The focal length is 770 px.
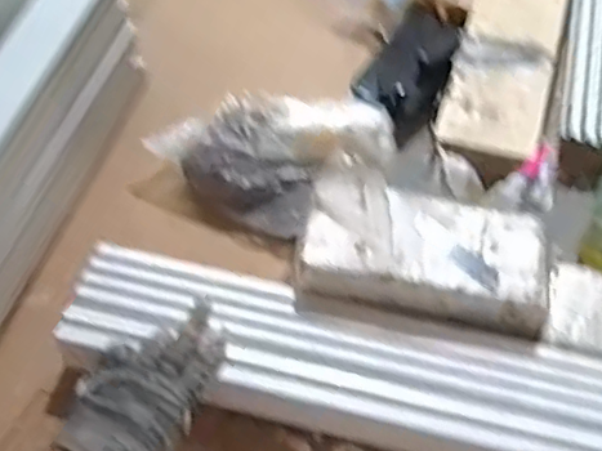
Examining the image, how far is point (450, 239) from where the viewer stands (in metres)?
0.707

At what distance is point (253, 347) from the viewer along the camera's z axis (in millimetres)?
671

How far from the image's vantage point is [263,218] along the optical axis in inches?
32.08

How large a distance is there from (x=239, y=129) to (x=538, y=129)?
32.2cm

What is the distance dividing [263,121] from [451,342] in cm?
32.0

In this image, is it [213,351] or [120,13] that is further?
[120,13]

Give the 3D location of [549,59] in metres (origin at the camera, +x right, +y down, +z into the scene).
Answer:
(0.294, -0.192, 0.929)

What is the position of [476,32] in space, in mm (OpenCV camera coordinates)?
(210, -226, 947)

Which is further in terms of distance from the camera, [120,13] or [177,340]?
[120,13]

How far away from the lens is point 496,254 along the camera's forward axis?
0.694m

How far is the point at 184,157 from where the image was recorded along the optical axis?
2.751 ft

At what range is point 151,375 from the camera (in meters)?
0.617

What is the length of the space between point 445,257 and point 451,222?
42 mm

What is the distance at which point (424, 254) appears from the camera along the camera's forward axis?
69.4cm

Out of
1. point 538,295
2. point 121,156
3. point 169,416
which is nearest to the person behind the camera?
point 169,416

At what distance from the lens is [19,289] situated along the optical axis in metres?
0.744

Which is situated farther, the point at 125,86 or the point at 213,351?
the point at 125,86

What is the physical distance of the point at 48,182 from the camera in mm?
754

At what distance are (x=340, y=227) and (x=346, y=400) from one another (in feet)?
0.513

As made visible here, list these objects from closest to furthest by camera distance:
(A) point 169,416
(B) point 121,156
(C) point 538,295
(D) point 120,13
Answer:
(A) point 169,416 < (C) point 538,295 < (D) point 120,13 < (B) point 121,156

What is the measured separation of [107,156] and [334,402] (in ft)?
1.330

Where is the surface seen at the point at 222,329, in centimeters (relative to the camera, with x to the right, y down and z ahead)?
(-6.8, 9.1, 66.7)

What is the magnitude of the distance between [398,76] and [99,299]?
0.446m
